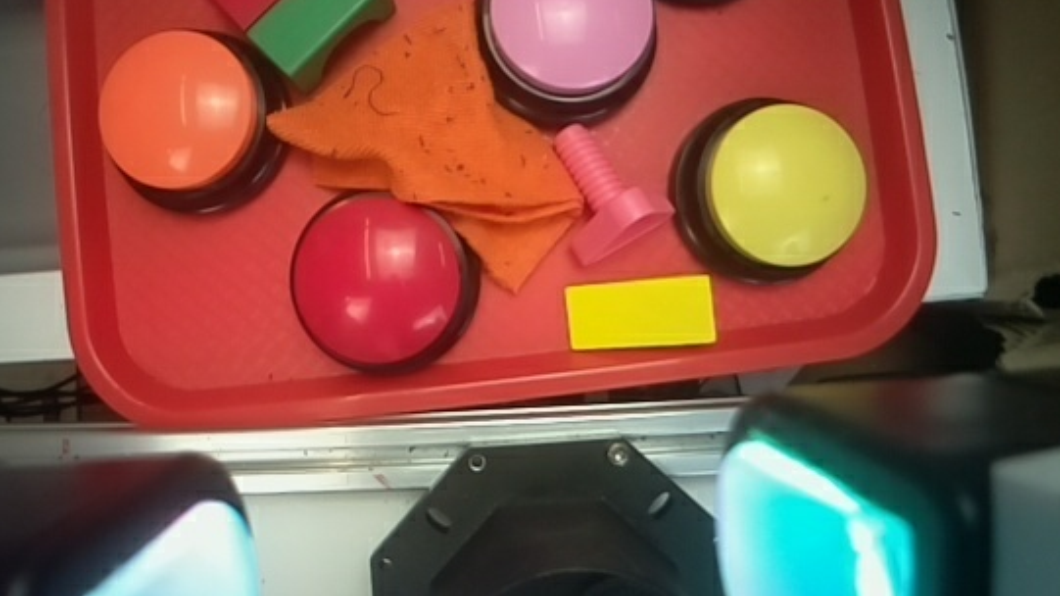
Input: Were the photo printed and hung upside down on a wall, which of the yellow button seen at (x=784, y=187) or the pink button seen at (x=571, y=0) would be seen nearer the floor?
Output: the pink button
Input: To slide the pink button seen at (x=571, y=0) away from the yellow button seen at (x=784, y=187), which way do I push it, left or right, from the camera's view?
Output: left
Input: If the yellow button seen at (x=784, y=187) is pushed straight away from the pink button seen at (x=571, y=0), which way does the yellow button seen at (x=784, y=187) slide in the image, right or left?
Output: right
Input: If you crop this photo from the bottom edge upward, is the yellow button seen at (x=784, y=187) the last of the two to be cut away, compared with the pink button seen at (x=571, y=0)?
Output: no
